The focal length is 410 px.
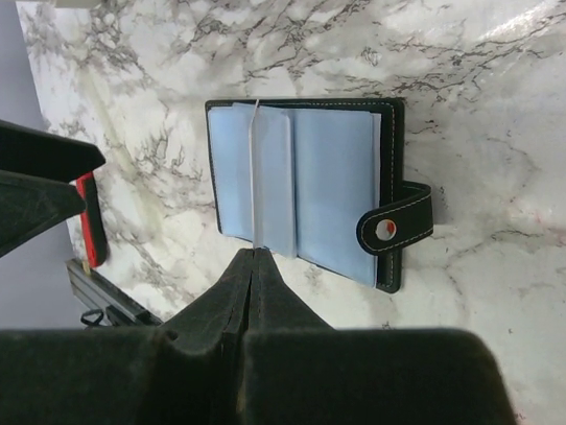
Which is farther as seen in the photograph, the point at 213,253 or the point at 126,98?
the point at 126,98

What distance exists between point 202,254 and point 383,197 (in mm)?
216

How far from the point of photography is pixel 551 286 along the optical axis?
0.172 metres

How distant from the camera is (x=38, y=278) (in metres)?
0.732

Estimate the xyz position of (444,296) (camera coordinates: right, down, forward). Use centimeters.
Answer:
(8.1, 4.2, 20.9)

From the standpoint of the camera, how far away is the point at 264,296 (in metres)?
0.097

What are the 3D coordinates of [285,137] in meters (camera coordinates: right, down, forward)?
(0.001, -0.045, 0.244)

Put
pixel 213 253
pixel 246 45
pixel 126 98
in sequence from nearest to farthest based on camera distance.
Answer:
pixel 246 45
pixel 213 253
pixel 126 98

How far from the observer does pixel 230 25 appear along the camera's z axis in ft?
0.875

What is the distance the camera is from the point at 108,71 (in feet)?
1.369

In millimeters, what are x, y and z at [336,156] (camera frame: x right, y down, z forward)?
(29, -30, 220)

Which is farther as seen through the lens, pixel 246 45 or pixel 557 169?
pixel 246 45

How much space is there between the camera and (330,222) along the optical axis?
23.7cm

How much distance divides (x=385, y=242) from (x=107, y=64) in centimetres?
36.5

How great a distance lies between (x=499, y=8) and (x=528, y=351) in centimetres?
14.6

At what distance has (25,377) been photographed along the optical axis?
31mm

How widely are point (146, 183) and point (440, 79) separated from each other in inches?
12.66

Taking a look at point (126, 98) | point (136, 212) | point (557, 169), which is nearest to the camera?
point (557, 169)

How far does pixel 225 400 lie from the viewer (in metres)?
0.054

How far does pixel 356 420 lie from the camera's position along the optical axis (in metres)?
0.030

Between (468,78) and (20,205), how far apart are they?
199 millimetres

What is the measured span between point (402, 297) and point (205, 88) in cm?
20.3

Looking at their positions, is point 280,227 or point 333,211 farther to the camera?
point 280,227
